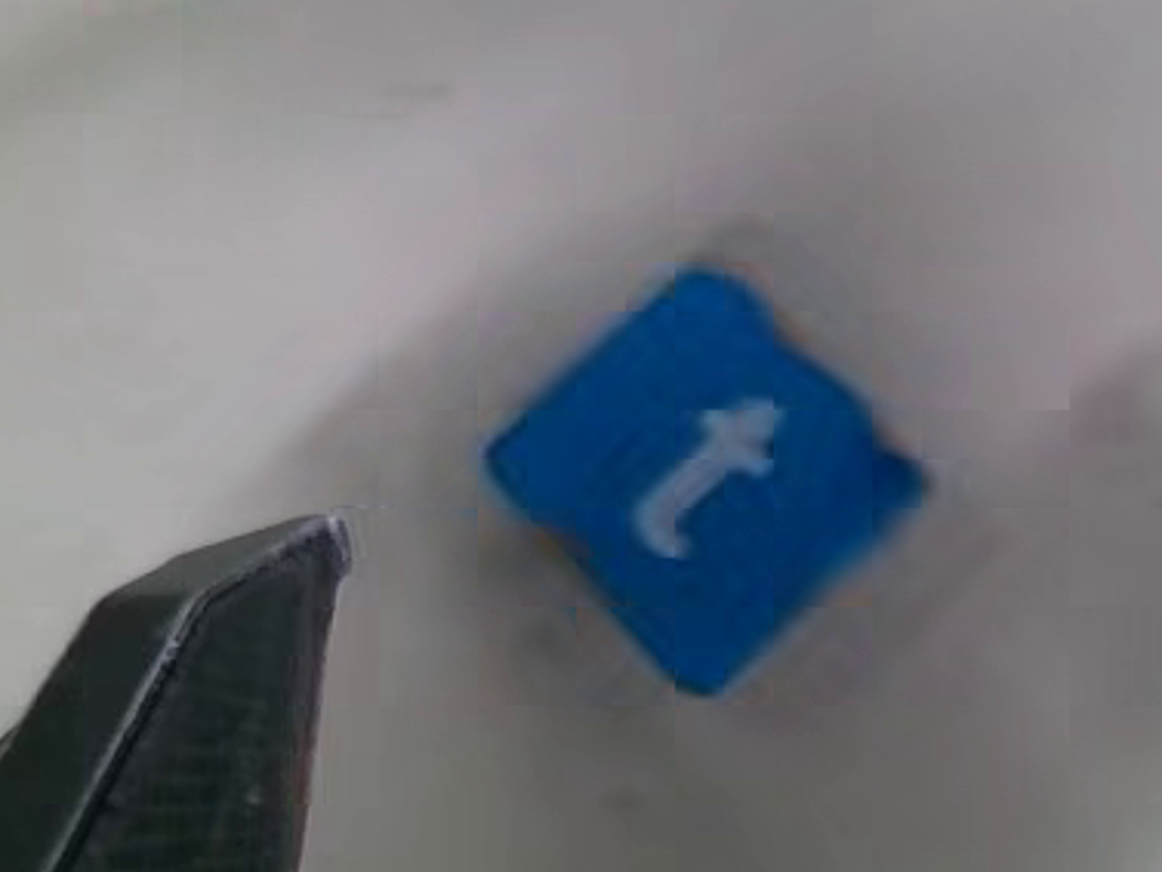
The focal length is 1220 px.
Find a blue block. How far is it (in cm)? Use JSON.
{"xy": [698, 460], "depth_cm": 11.3}
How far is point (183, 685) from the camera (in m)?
0.070
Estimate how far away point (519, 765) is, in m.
0.111
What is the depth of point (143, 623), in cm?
7.2
